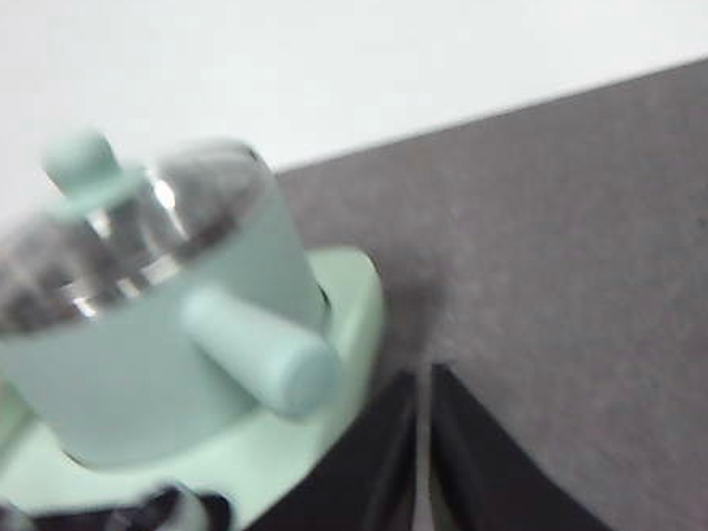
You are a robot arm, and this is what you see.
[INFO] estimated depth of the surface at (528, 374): 38.7 centimeters
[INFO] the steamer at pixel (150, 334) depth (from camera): 31.9 centimeters
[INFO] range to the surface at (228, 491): 31.6 centimeters
